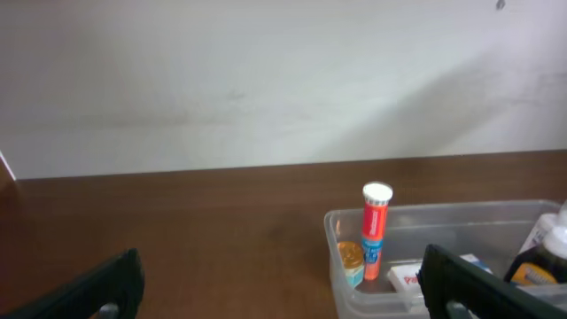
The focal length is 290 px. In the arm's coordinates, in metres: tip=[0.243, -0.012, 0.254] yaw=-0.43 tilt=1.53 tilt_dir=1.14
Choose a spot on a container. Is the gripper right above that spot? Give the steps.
Container: at (483, 229)
Where the gripper would land: below the picture
Error right in the picture ≈ 0.273 m
Error up in the picture ≈ 0.233 m
Picture right, in the arm's axes = (cos(yaw), sin(yaw)) = (cos(-0.43), sin(-0.43)) = (0.909, -0.417)
Picture up, in the arm's axes = (-sin(yaw), cos(yaw)) = (0.417, 0.909)
Move = error right · picture right + error up · picture up = 0.273 · (0.909, -0.417) + 0.233 · (0.417, 0.909) = (0.345, 0.098) m
Goal = tip + move = (0.243, -0.012) + (0.345, 0.098) = (0.588, 0.086) m
Distance to move = √(0.345² + 0.098²) = 0.359 m
Lined up (within 0.02 m)? 0.359 ≥ 0.02, so no
